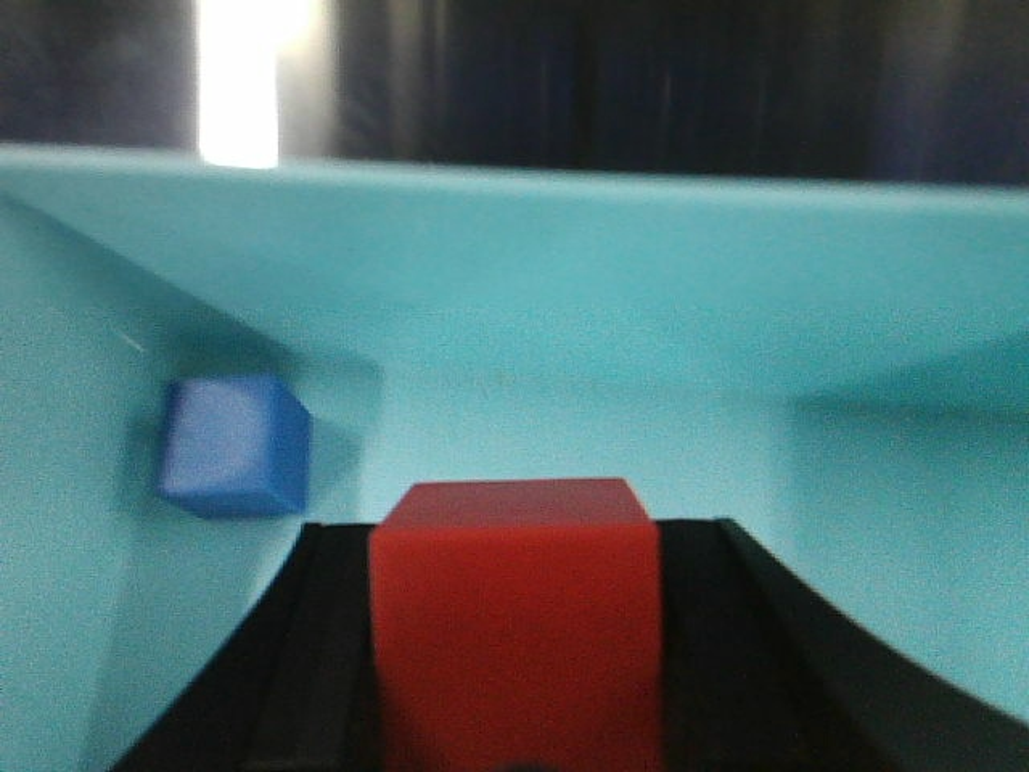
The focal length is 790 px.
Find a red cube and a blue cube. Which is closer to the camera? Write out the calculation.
Red cube: at (515, 644), depth ≈ 8.7 cm
Blue cube: at (233, 446), depth ≈ 22.7 cm
Compare the depths: 8.7 < 22.7
Answer: red cube
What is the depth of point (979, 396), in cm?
24.9
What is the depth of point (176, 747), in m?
0.072
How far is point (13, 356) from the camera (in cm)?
20.4
